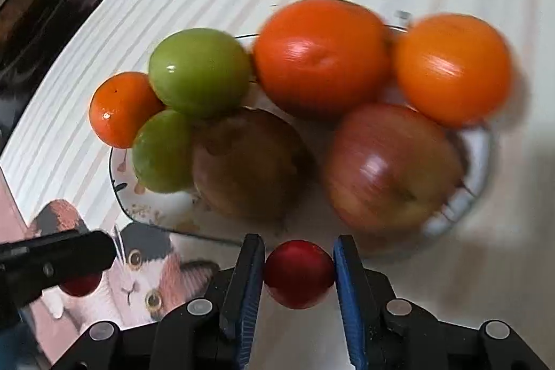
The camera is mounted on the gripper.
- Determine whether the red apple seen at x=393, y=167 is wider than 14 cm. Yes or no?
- No.
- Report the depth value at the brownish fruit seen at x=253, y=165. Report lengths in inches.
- 6.4 in, roughly.
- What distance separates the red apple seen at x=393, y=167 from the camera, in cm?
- 13.5 cm from the camera.
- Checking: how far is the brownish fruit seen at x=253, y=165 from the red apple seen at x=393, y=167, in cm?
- It comes to 6.8 cm.
